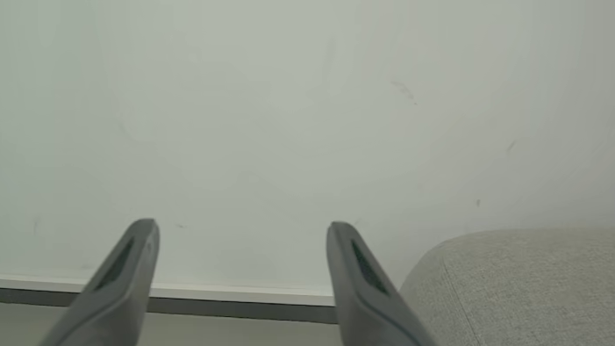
### nearer the camera? pixel x=562, y=339 or pixel x=446, y=169
Tell me briefly.
That's pixel x=562, y=339.

### If I'm looking through this camera, how far away is pixel x=528, y=188? I need it in inches. Tell me briefly.
I'd estimate 27 in.

### Determine the distance from pixel x=365, y=55 to pixel x=528, y=188. I need it in inches. Tell me briefly.
Estimated: 12 in.

### Tell me if pixel x=365, y=55 is beyond 10 in from the camera. Yes or no?
Yes

